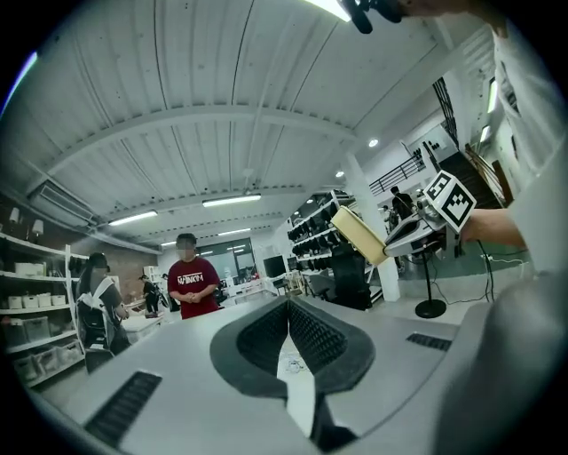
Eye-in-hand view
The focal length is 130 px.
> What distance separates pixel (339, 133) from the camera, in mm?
1799
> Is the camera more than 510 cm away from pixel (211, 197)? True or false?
false
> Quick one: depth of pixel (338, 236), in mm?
2228
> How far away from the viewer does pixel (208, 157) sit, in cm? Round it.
183
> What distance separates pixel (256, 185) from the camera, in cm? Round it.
307
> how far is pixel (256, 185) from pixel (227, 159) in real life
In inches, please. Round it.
43
